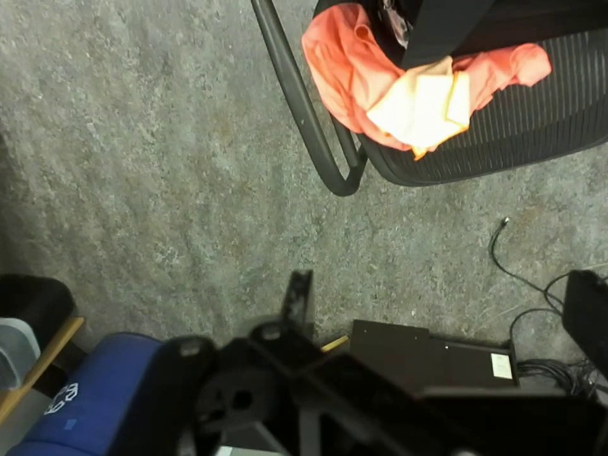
Centring the pale yellow cloth at pixel (421, 113) horizontally in the photo means moving it to the left.
The move from the peach cloth at pixel (353, 71) to the pale yellow cloth at pixel (421, 113) in camera left/right, up/down and forward/back is 0.103 m right, 0.074 m down and 0.034 m back.
